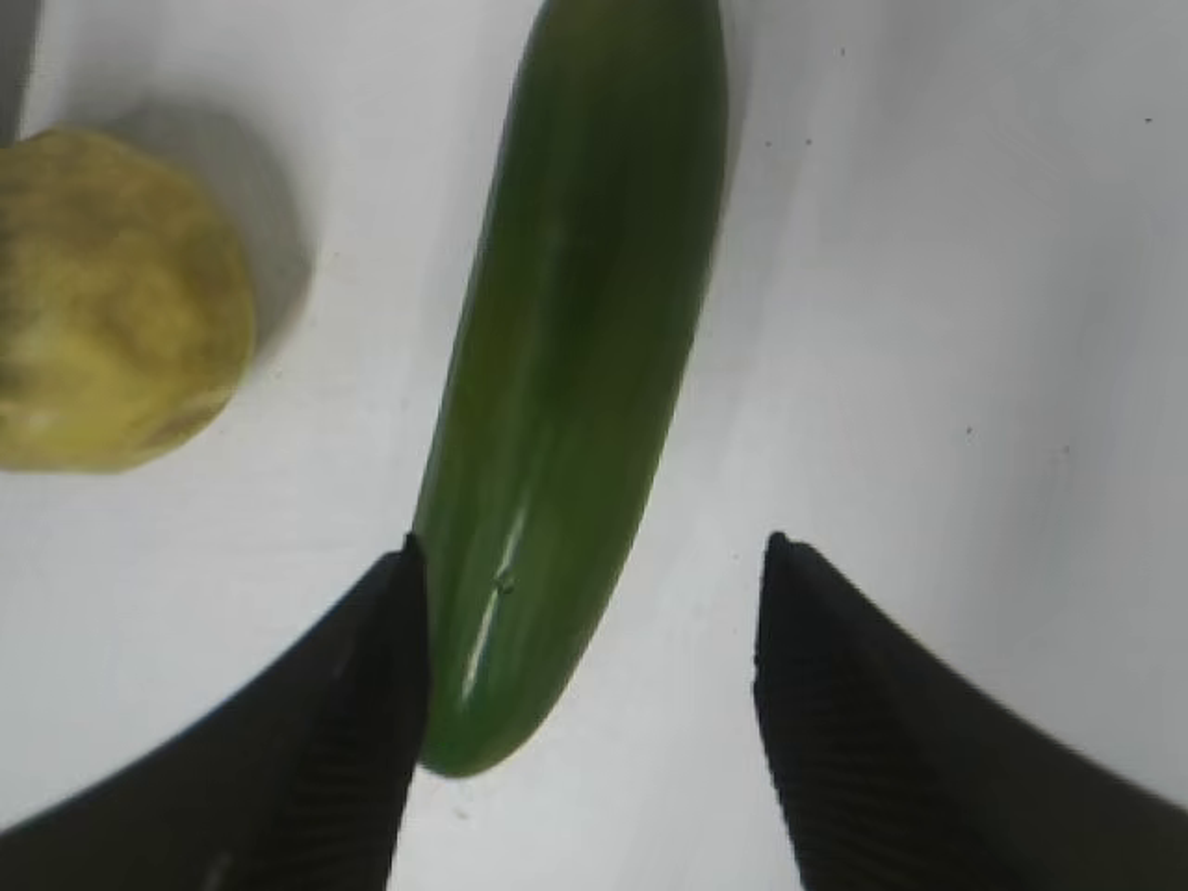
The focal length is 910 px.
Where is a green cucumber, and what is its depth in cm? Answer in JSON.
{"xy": [591, 264], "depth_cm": 17.2}
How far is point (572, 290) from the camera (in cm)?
17.3
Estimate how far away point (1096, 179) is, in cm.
19.3
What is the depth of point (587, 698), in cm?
22.6
